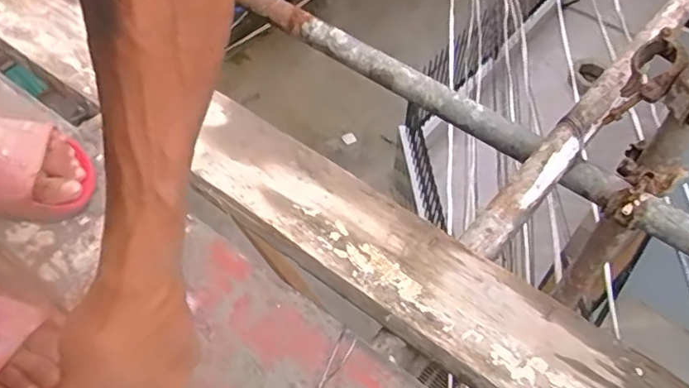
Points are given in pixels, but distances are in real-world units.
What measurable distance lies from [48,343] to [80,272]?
8.9 cm

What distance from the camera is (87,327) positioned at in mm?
283

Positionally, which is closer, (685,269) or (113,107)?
(113,107)

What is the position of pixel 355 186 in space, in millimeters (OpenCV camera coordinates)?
(12, -8, 656)

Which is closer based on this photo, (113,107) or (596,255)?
(113,107)

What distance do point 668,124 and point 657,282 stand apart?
882mm

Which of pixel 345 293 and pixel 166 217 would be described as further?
pixel 345 293

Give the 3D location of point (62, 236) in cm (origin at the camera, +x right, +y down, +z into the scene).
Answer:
(-28.8, 4.3, 59.0)

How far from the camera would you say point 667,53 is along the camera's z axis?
763 millimetres

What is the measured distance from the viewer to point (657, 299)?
1.472 meters

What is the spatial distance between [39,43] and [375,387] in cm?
64.3

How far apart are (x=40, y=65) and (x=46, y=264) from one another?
1.072 ft

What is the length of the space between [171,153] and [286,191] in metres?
0.387

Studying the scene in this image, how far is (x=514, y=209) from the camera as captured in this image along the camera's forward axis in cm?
70.1

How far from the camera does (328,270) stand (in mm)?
591

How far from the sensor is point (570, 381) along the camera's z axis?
524 millimetres

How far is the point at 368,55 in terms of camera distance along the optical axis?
0.952m

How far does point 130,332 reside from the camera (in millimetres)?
290

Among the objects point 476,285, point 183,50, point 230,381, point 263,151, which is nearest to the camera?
point 183,50

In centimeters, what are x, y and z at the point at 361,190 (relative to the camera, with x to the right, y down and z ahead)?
(2.0, -0.4, 65.3)

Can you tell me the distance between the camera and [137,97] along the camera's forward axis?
0.250 meters

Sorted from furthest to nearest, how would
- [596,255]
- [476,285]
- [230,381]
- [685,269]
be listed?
1. [685,269]
2. [596,255]
3. [476,285]
4. [230,381]

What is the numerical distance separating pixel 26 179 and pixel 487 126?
0.611 m
